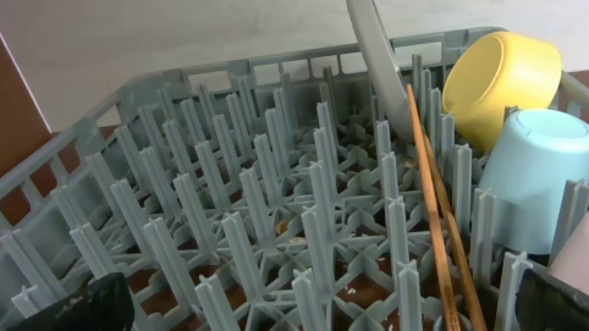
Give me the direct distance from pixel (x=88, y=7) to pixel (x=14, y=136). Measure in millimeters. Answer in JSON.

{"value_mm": 238}

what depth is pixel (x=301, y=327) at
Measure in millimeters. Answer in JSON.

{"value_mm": 274}

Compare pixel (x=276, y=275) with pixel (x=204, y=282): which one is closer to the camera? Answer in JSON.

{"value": "pixel (x=204, y=282)"}

